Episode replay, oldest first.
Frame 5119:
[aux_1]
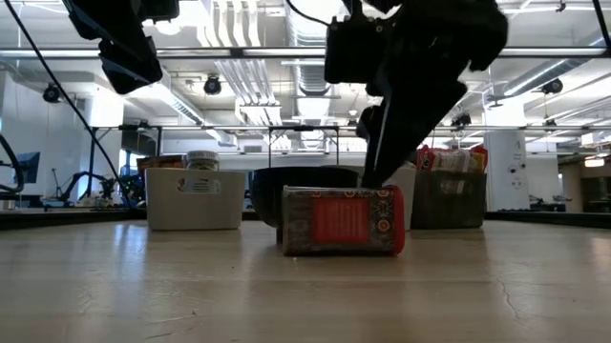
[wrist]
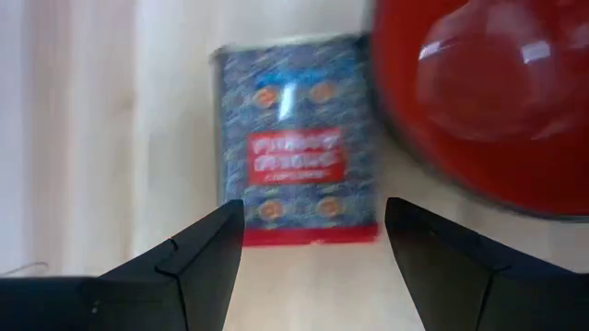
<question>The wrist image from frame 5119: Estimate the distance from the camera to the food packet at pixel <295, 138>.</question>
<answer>4.7 inches</answer>
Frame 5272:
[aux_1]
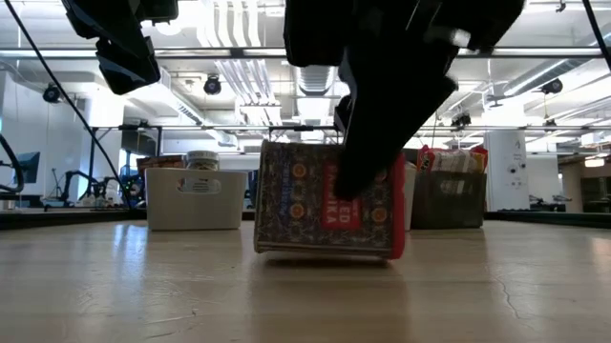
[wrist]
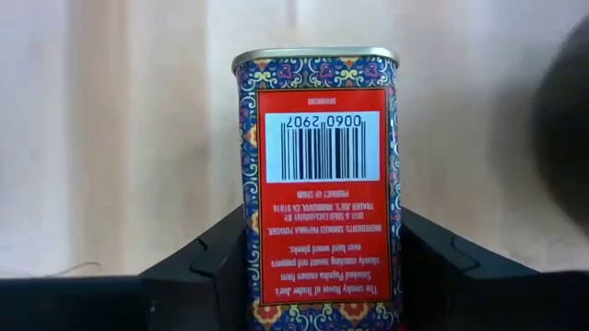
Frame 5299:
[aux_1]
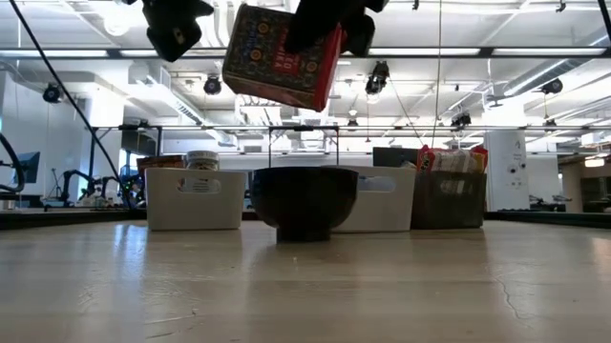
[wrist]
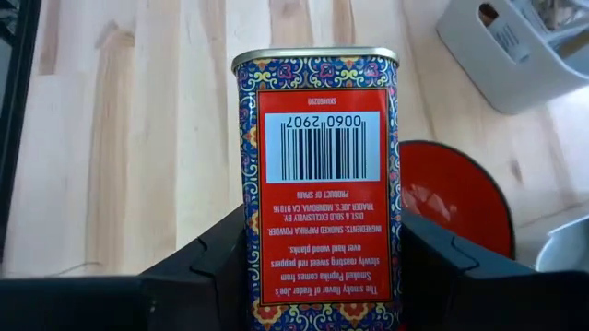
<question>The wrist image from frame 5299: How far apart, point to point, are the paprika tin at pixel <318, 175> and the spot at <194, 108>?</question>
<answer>9.1 inches</answer>
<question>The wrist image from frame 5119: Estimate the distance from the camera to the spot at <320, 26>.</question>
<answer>6.5 inches</answer>
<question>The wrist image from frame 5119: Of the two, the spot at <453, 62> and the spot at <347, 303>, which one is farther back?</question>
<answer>The spot at <347, 303></answer>
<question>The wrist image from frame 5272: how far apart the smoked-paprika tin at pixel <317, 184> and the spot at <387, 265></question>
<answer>1.1 inches</answer>
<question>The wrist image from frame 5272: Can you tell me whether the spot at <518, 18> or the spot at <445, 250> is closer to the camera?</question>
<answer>The spot at <445, 250></answer>
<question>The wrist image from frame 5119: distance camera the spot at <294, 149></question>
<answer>4.7 inches</answer>
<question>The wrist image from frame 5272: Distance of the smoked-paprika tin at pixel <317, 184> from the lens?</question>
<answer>3.0 inches</answer>
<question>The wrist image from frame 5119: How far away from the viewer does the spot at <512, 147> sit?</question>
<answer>4.5 inches</answer>
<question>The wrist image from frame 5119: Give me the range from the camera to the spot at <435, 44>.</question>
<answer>4.8 inches</answer>
